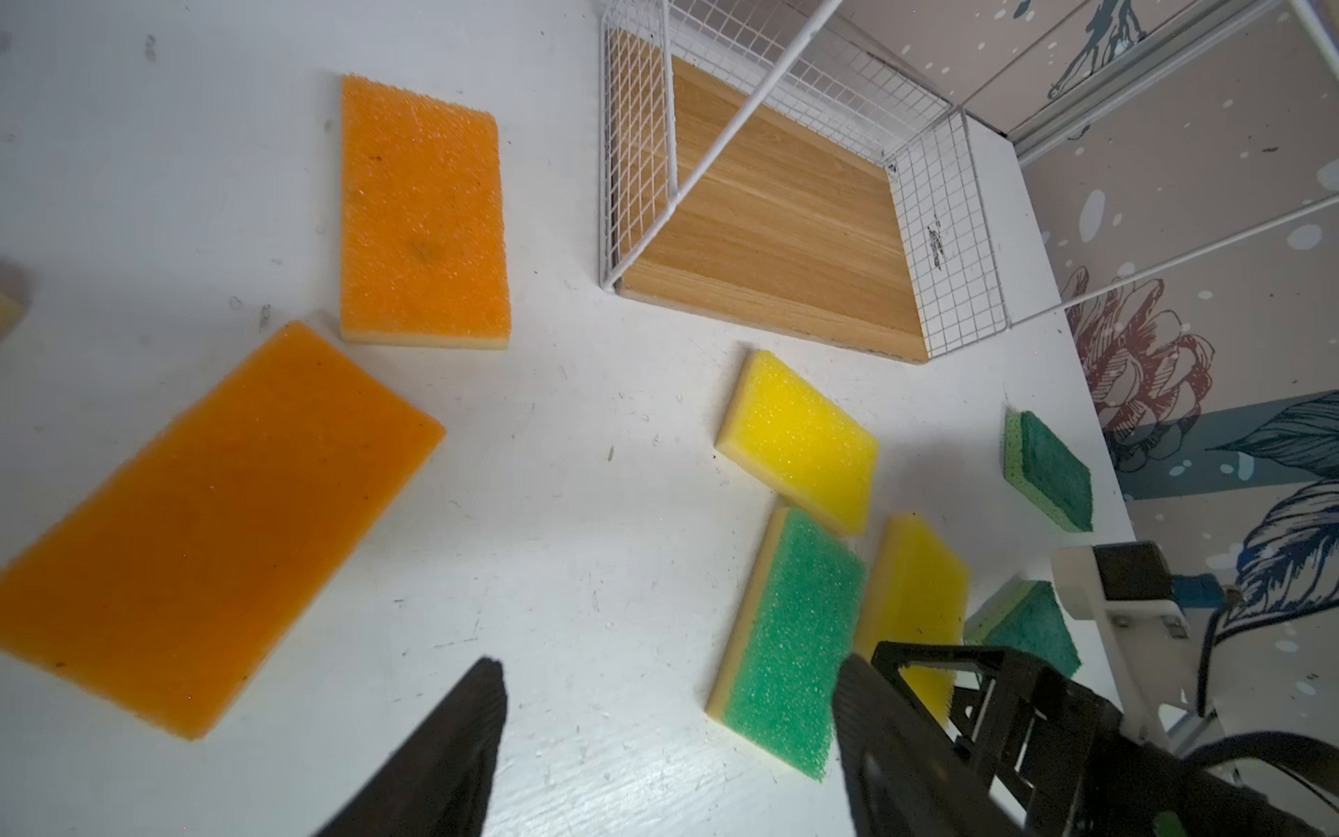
If this photo were flipped top to bottom, would the yellow foam sponge at (792, 440) appear to the left or right of the orange foam sponge at (425, 251)?
right
When a scanner sweeps this picture from top to bottom, does it reach the yellow foam sponge at (792, 440) later than the orange foam sponge at (425, 251)?
yes
To slide the orange foam sponge at (425, 251) away from the green sponge at (788, 649), which way do I push it, right or left, from the camera's view?
left
